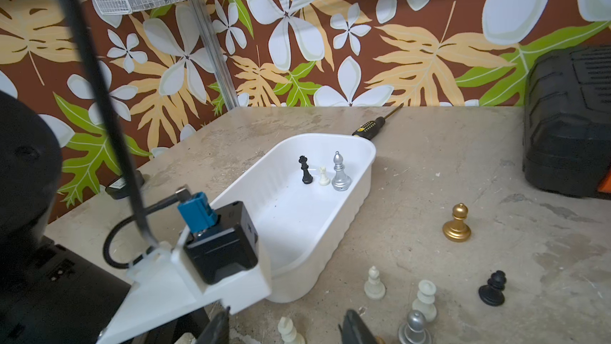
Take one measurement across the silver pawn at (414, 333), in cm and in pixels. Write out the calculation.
True size ≈ 2.4 cm
Opposite edges: (399, 338), (426, 330)
Apparent size = √((426 − 399)² + (338 − 330)²) = 28 px
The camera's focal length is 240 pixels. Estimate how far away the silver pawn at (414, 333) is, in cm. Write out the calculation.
Distance = focal length × true size ÷ apparent size = 240 × 2.4 ÷ 28 = 20.6 cm
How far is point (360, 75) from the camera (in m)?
0.60
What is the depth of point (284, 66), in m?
0.72
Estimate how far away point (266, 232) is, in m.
0.34
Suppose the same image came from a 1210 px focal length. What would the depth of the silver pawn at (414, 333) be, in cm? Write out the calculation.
Distance = focal length × true size ÷ apparent size = 1210 × 2.4 ÷ 28 = 103.7 cm
